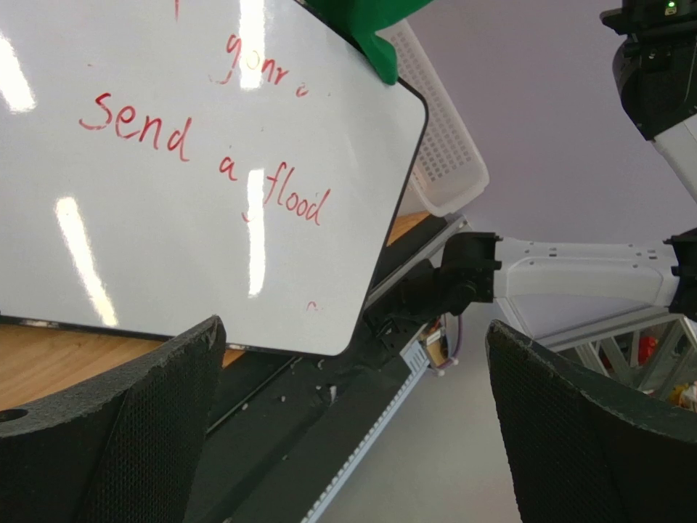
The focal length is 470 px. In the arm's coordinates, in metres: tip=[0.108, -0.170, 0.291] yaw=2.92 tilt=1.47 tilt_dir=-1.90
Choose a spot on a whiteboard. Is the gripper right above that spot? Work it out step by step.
Whiteboard: pixel (77, 216)
Going straight down, the gripper lands at: (71, 445)
Offset right in the image ~ -0.057 m
Offset up in the image ~ 0.131 m
Image right, in the arm's axes = (cos(yaw), sin(yaw)) = (cos(2.92), sin(2.92)) = (-0.976, 0.220)
Image up, in the arm's axes = (-sin(yaw), cos(yaw)) = (-0.220, -0.976)
Move = offset right * image right + offset up * image up = -0.057 * (-0.976, 0.220) + 0.131 * (-0.220, -0.976) = (0.027, -0.140) m
Target = tip + move = (0.108, -0.170) + (0.027, -0.140) = (0.135, -0.310) m
Distance to move = sqrt(0.027**2 + (-0.140)**2) = 0.143 m
Lined up (within 0.02 m)? 0.143 >= 0.02, so no
